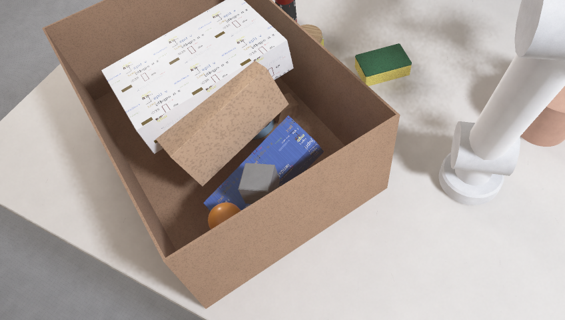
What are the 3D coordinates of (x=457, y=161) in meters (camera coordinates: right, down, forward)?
(0.290, 0.002, 0.736)

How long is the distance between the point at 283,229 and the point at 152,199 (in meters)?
0.32

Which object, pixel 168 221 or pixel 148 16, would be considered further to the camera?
pixel 148 16

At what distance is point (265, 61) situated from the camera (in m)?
0.79

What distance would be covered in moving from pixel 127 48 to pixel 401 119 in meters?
0.64

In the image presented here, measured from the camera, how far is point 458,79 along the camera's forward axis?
98.6 cm

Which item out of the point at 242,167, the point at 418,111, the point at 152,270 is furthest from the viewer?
the point at 418,111

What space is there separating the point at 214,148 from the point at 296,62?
0.27 m

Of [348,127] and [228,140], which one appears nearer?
[228,140]

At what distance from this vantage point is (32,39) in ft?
7.83

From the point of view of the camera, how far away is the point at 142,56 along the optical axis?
82.8 centimetres

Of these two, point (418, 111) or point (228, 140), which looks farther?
point (418, 111)

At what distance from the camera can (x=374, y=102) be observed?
711 millimetres

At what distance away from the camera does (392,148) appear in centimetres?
73.9

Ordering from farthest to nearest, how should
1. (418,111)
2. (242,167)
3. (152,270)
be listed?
(418,111) → (152,270) → (242,167)

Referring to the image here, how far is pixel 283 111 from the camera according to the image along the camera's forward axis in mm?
899

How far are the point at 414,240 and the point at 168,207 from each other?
0.47 meters

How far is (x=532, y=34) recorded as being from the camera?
41.8 centimetres

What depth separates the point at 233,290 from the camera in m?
0.77

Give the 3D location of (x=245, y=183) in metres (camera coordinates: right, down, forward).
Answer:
(-0.057, 0.035, 0.681)

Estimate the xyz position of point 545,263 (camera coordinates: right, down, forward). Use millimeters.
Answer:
(440, 172, 743)

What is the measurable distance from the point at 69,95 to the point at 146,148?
0.953 feet

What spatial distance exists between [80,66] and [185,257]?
603 millimetres
